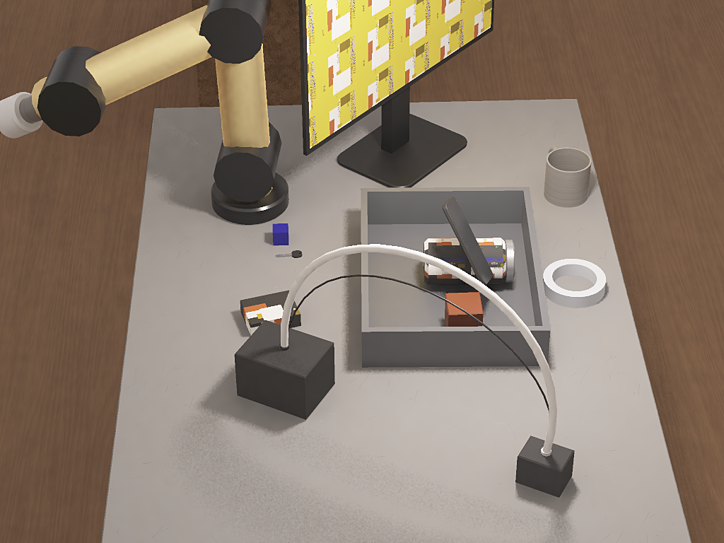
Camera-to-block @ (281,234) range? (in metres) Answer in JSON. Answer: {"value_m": 2.93}
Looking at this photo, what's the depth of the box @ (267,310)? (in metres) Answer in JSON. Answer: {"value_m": 2.76}
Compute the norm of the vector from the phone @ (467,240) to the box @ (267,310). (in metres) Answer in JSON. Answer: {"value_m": 0.35}
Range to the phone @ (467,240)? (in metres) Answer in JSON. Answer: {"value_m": 2.74}
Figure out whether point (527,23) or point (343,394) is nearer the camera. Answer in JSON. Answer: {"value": "point (343,394)"}
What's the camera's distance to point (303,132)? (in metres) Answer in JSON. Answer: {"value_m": 2.89}
